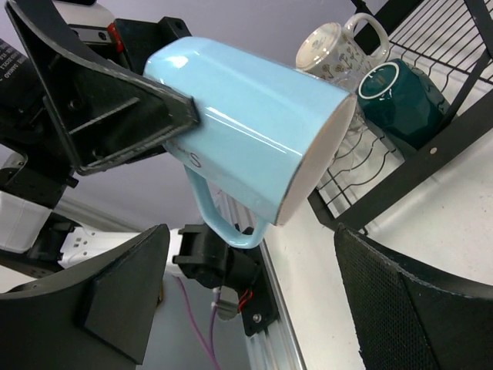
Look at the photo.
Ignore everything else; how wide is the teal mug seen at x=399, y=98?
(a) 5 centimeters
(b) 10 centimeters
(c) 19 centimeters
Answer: b
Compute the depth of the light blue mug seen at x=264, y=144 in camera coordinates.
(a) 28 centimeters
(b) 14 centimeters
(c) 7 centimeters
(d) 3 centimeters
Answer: b
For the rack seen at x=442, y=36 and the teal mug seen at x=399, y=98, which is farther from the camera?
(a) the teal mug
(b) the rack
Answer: b
